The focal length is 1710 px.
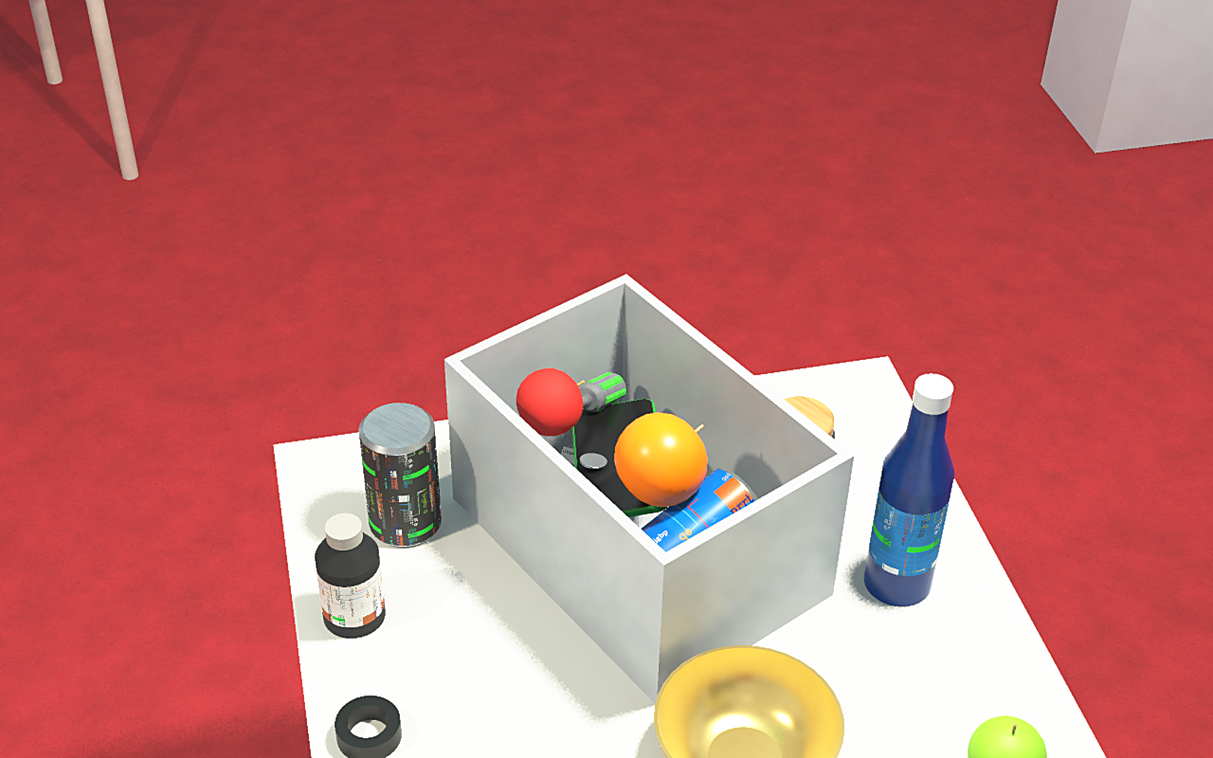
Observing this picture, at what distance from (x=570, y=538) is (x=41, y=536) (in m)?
1.231

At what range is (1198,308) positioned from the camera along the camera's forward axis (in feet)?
9.181

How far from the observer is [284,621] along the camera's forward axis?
7.446 feet

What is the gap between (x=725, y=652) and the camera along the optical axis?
4.550ft

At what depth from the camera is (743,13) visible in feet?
11.510

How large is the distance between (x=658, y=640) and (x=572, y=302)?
1.101ft

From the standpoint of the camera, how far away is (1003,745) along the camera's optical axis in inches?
51.79

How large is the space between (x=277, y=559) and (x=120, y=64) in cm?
138.8

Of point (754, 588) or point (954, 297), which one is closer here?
point (754, 588)

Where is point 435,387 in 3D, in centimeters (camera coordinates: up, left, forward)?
(-1.2, 26.3, 262.6)

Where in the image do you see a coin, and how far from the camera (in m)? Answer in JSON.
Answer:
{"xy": [593, 460], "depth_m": 1.490}

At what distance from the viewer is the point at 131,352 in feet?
8.782

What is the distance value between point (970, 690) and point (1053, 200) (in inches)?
69.65

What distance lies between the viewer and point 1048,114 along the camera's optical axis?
3.236 metres

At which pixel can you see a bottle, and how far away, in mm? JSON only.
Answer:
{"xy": [913, 501], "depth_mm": 1407}

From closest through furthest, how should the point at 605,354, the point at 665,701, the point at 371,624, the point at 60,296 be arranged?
the point at 665,701
the point at 371,624
the point at 605,354
the point at 60,296

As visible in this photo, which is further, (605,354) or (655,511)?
(605,354)

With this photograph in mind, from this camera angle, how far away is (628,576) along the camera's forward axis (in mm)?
1352

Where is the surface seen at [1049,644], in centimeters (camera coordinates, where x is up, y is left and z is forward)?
(-35.2, -58.6, 225.7)
